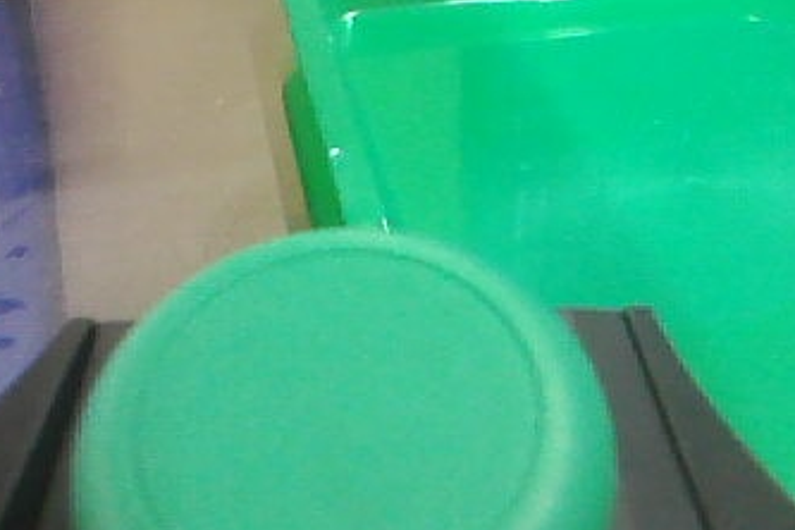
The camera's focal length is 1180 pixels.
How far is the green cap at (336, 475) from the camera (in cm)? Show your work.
Real size ≈ 3.4 cm
Edge pixels: (75, 475), (614, 475)
Size in pixels = 614 - 75 = 539 px
Depth = focal length * real size / size in pixels = 1180 * 3.4 / 539 = 7.4 cm
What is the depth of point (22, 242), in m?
0.389
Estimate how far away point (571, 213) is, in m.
0.395
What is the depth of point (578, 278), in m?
0.367
